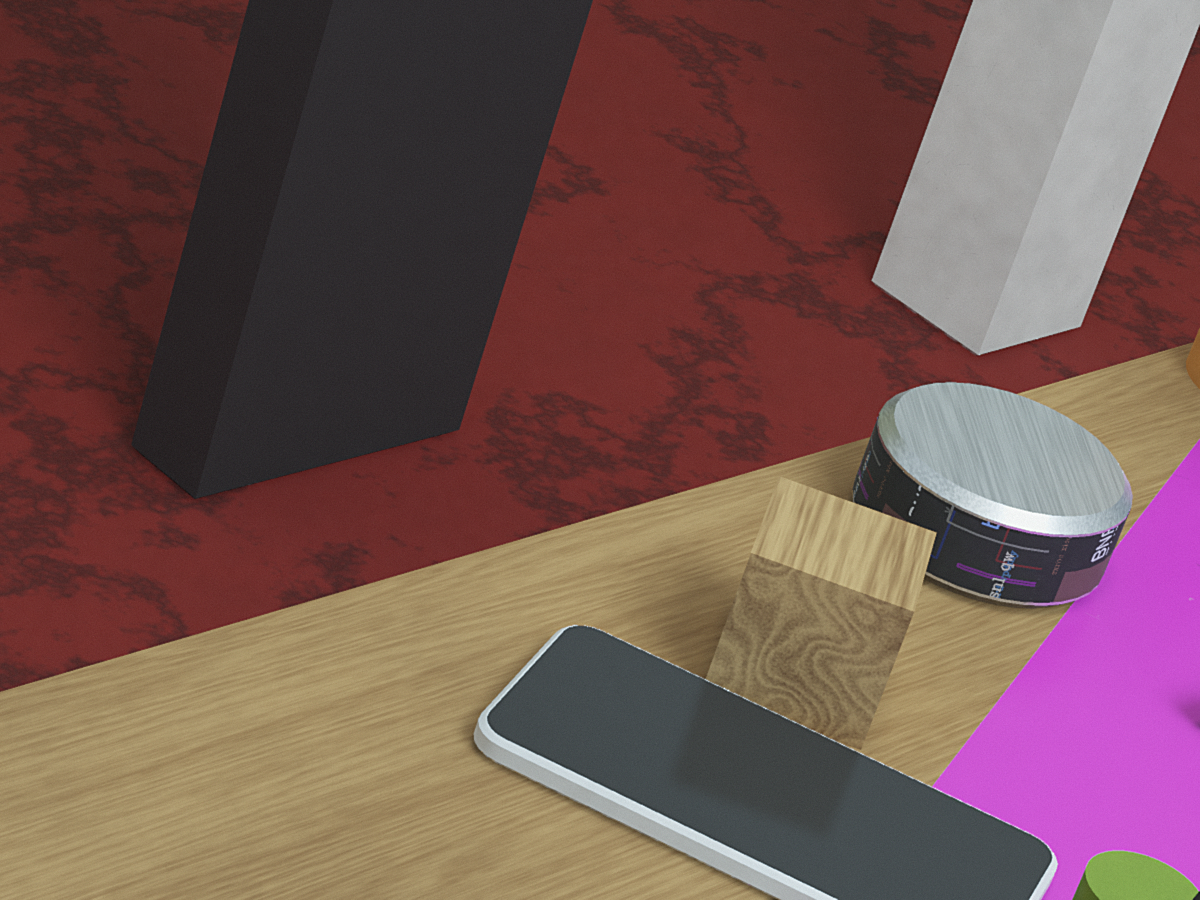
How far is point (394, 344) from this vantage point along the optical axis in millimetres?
2580

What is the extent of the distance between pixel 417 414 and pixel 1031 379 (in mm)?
573

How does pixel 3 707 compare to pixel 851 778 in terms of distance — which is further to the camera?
pixel 851 778

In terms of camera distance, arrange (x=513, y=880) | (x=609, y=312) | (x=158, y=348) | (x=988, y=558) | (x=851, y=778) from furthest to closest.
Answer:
(x=609, y=312) > (x=158, y=348) > (x=988, y=558) > (x=851, y=778) > (x=513, y=880)

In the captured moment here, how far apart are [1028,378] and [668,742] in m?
1.911

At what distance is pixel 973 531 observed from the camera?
124.1 cm

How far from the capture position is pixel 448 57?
245.7 centimetres

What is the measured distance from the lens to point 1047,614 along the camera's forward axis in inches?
49.68

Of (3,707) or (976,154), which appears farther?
(976,154)

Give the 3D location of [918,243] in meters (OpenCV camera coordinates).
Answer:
(0.240, -0.156, 3.024)

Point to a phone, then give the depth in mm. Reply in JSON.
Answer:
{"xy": [744, 783], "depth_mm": 1115}

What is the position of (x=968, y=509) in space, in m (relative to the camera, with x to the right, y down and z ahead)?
(0.114, 0.018, 1.239)

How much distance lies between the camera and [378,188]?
8.132 feet

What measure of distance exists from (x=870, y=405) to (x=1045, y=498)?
1645 mm

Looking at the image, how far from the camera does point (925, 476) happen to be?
124.6 cm

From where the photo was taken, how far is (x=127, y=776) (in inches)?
41.35

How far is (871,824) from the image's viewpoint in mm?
1115

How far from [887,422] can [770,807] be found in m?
0.198
